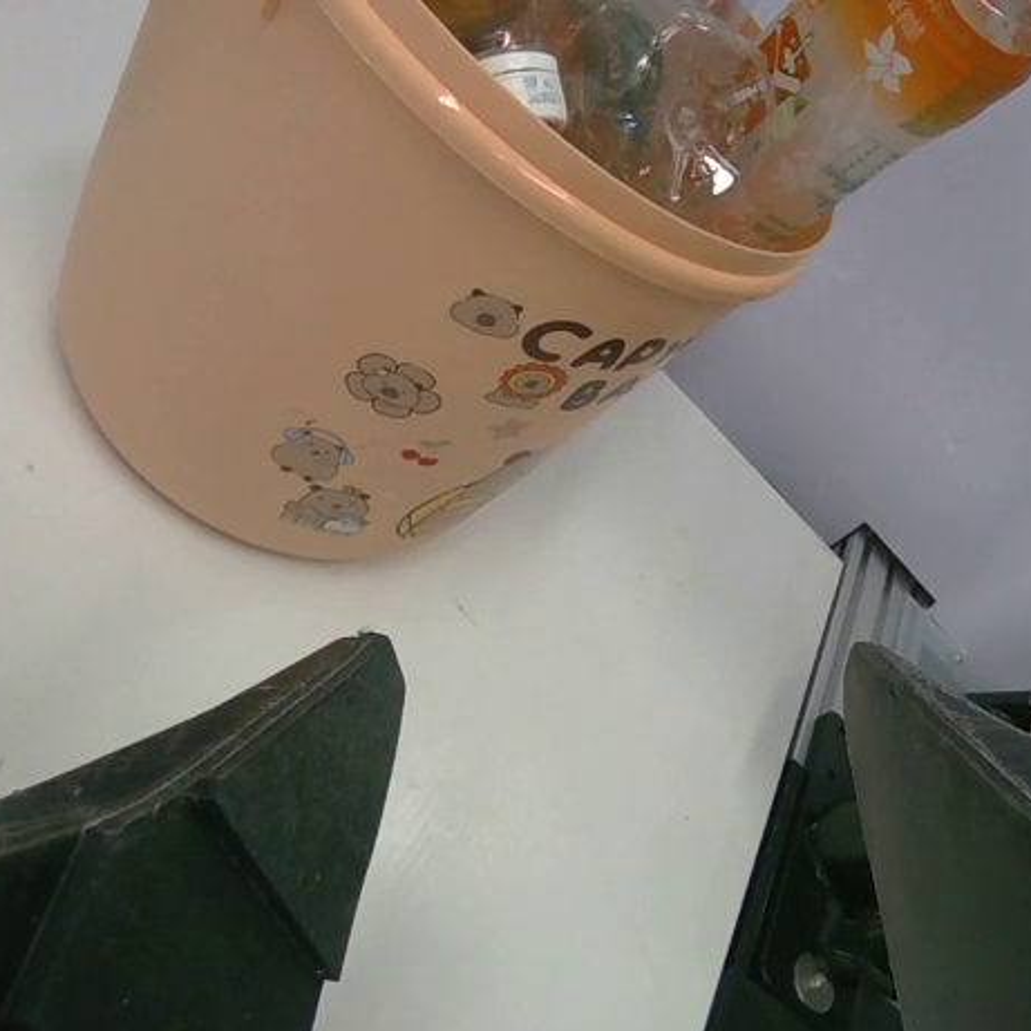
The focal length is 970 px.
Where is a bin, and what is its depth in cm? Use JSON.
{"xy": [374, 289], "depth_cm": 29.4}
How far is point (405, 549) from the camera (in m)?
0.472
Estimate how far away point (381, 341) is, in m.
0.308
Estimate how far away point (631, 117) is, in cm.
31.7
